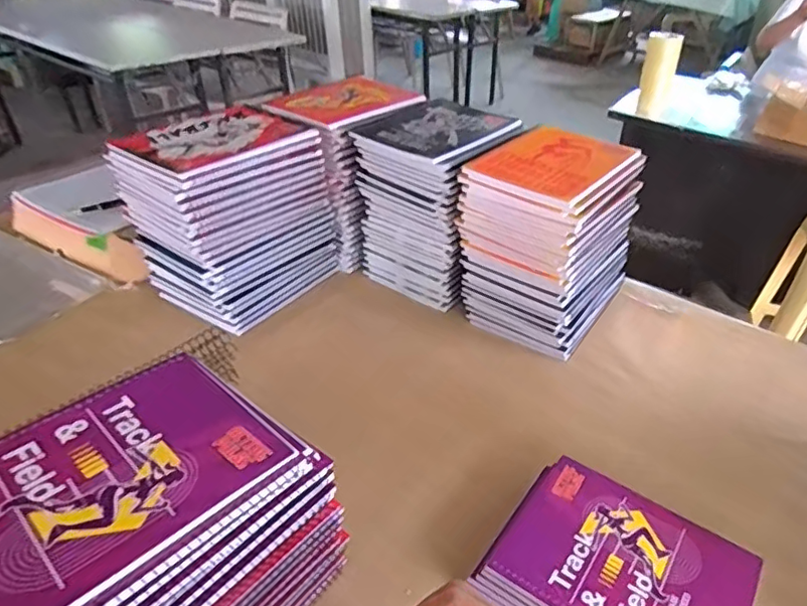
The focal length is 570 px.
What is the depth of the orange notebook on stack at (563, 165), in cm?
74.1
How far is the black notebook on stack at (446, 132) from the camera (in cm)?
81.9
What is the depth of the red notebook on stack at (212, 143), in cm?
73.3
